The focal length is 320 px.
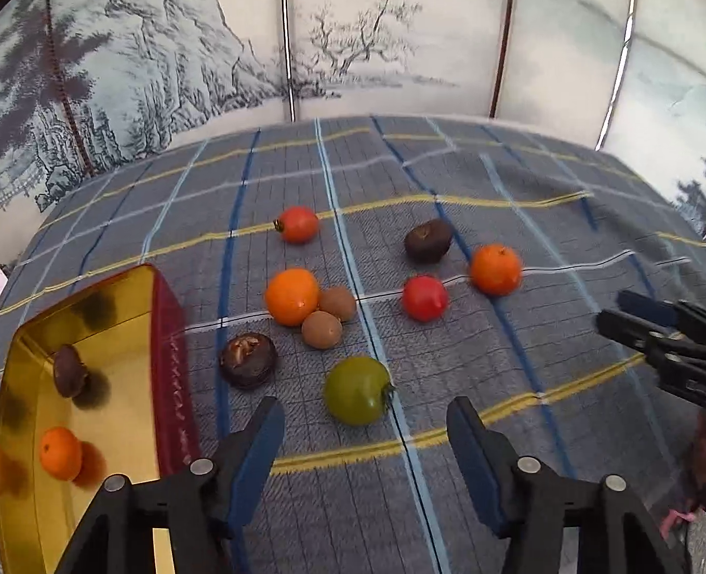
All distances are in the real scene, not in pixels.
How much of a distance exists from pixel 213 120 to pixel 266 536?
723 mm

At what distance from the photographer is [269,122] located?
0.63m

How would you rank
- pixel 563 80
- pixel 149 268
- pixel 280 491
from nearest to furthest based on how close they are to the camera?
1. pixel 280 491
2. pixel 149 268
3. pixel 563 80

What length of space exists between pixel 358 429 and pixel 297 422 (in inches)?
1.40

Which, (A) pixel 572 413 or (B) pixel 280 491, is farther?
(A) pixel 572 413

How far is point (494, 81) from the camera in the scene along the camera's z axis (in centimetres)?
62.3

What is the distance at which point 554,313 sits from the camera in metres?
0.22

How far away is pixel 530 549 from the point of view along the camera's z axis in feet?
0.13

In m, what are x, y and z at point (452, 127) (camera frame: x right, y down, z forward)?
(0.177, -0.297, 0.518)

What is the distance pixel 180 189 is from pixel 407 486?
0.43m

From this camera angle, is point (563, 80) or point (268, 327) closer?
point (268, 327)

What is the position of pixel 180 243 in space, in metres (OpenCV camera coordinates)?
(-0.177, -0.048, 0.293)

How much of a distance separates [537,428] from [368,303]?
14.6 centimetres

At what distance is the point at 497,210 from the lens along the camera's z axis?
32.1 centimetres

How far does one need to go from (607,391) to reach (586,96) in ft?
3.20

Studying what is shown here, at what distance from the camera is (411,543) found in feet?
0.40

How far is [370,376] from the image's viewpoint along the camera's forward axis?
16.0 cm

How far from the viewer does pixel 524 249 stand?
0.28 metres

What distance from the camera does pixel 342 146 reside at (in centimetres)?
43.1

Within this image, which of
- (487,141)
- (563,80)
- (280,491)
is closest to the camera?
(280,491)

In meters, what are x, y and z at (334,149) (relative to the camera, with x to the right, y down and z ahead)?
(-0.028, -0.196, 0.426)

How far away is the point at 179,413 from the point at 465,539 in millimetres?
172

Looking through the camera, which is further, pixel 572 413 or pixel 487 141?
pixel 487 141
